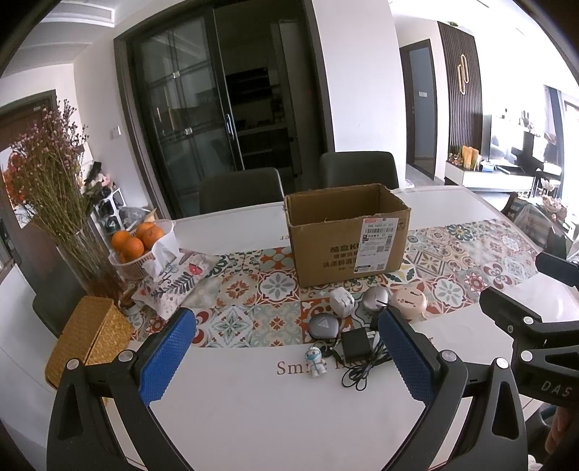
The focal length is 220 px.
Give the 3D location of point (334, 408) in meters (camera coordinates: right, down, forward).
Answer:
(0.071, 0.241, 0.262)

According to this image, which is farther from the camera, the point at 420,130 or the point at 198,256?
the point at 420,130

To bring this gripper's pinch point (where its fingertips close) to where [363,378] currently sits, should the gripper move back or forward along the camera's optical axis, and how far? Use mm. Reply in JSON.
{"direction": "forward", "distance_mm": 151}

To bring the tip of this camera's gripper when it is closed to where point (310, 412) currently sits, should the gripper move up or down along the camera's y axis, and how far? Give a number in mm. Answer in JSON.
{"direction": "down", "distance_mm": 212}

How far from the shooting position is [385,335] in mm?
100

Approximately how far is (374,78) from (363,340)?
168.6cm

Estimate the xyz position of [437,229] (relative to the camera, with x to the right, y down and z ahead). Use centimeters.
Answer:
(45.4, -5.0, 56.0)

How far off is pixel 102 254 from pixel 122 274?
124mm

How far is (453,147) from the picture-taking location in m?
2.090

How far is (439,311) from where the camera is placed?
352 millimetres

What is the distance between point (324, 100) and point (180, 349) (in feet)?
5.390

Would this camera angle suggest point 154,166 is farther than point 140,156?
Yes

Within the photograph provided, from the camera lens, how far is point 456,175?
2.058 m

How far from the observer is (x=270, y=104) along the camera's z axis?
71.82 inches

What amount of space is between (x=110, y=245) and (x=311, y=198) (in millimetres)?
2124

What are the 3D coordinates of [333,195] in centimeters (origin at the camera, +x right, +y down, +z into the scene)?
(10.8, -12.1, 50.8)

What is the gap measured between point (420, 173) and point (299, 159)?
7.846 feet

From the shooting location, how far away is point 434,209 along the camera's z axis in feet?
2.143

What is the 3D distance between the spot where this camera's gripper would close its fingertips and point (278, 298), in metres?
0.341

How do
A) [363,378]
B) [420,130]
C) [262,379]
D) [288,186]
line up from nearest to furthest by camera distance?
[363,378]
[262,379]
[288,186]
[420,130]

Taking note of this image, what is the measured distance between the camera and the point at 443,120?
6.617 feet

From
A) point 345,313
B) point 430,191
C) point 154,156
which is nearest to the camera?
point 345,313

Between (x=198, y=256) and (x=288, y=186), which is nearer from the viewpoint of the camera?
(x=198, y=256)

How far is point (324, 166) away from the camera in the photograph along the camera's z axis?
97.2 cm

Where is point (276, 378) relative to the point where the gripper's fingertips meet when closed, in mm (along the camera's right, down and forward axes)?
(-17, 181, 187)

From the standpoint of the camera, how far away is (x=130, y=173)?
5.014 feet

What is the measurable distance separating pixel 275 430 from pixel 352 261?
13.39 inches
